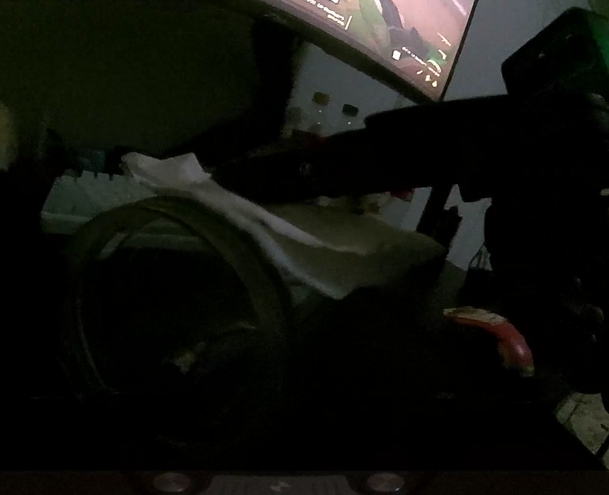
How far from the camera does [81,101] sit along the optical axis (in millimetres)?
464

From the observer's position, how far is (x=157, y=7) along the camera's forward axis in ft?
1.511

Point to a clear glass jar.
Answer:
(181, 303)

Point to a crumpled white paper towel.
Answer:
[282,235]

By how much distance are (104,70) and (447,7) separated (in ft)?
1.793

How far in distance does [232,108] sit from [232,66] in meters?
0.076

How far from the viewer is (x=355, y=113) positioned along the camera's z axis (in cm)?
71.6

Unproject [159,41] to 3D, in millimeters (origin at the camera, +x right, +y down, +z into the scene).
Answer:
(-221, -339, 490)

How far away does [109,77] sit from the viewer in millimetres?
474

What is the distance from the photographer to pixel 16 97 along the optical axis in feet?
1.314

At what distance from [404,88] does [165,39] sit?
1.233 ft

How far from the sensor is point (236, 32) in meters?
0.547

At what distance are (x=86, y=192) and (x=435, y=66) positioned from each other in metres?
0.515

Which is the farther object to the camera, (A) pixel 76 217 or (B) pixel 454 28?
(B) pixel 454 28

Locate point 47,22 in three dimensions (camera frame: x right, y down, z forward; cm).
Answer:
(-37.9, -36.8, 38.3)

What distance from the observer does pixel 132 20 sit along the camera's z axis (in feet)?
1.487

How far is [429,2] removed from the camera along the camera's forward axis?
1.464 ft

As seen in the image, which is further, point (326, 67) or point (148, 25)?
point (326, 67)
